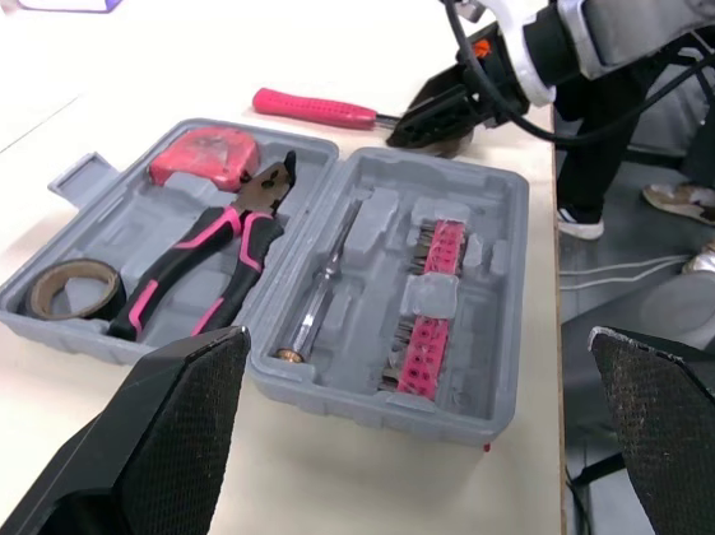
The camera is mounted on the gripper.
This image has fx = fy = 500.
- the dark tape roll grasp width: 4.5 centimeters
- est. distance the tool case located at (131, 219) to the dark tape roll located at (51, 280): 6.1 centimeters
